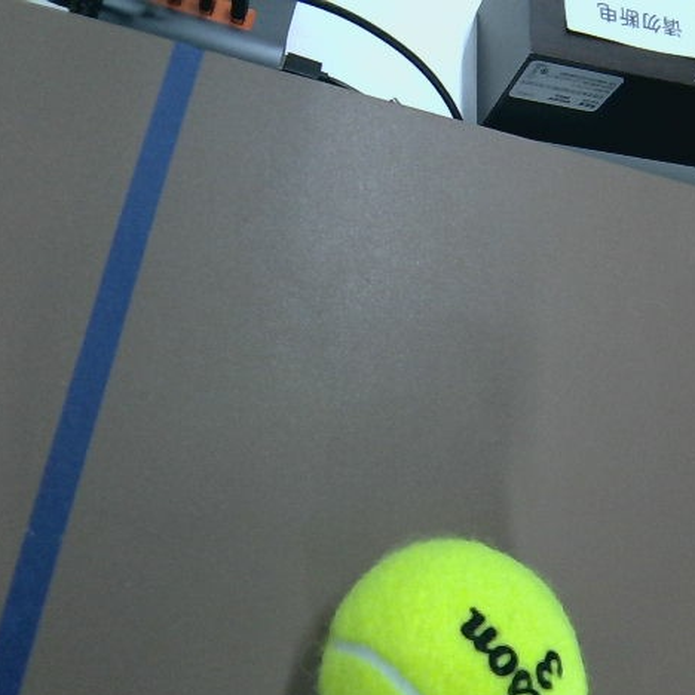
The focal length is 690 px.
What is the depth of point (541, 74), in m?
0.336
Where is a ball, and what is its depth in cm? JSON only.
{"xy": [449, 627], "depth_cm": 16.2}
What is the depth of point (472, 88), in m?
0.387
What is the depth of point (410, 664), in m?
0.159
